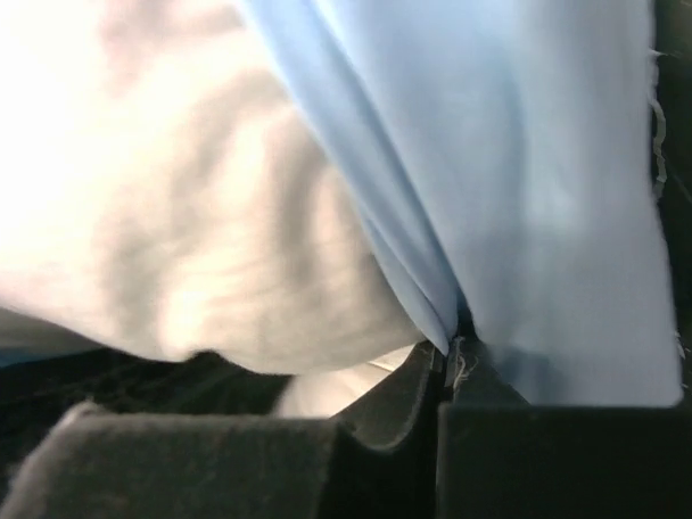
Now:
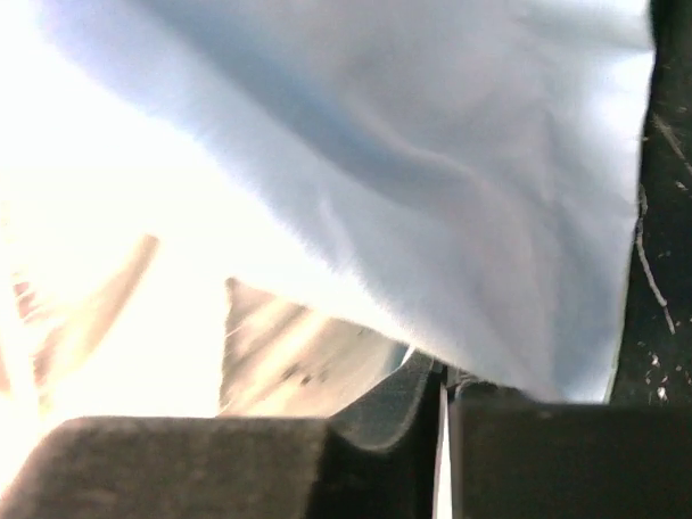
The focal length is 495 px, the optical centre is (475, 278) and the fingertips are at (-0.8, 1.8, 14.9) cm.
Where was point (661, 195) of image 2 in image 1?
[683, 249]
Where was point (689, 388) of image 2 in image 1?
out of view
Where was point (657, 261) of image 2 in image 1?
[676, 303]
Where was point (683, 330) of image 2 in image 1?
out of view
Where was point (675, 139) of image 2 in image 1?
out of view
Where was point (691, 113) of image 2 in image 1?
out of view
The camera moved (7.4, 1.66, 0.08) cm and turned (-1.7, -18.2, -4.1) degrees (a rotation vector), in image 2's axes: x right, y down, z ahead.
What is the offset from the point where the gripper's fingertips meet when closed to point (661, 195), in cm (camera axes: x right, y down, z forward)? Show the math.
Same point in image 1: (683, 249)
Lens distortion: small
Without the rotation = (683, 249) rotated by (1.7, 18.2, 4.1) degrees = (908, 251)
Parallax in x = 908 - 661 = 247 px
Pixels from centre = 908 - 475 = 433 px
Depth = (focal length · move right - pixels from centre · move ahead) / parallax = (495 · 7.4 - 433 · 0.08) / 247 = (3663 - 34.64) / 247 = 3628.36 / 247 = 14.7 cm
Right of the camera = (x - centre x) · depth / focal length = (661 - 475) · 14.7 / 495 = 5.5 cm
Down from the camera = (y - centre y) · depth / focal length = (195 - 278) · 14.7 / 495 = -2.5 cm
From the fingertips = (right, down, depth) - fingertips = (5.5, -2.5, 14.7) - (-0.8, 1.8, 14.9) = (6.3, -4.3, -0.2) cm
Would closing now pinch that exact spot? no
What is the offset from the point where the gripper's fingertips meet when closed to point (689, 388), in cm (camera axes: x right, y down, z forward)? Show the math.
Same point in image 1: out of view, so can't triangulate
Estimated depth ≈ 16.7 cm
Right of the camera = (x - centre x) · depth / focal length = (689 - 475) · 16.7 / 495 = 7.2 cm
Down from the camera = (y - centre y) · depth / focal length = (388 - 278) · 16.7 / 495 = 3.7 cm
From the fingertips = (right, down, depth) - fingertips = (7.2, 3.7, 16.7) - (-0.8, 1.8, 14.9) = (8.0, 1.9, 1.8) cm
Would closing now pinch that exact spot? no
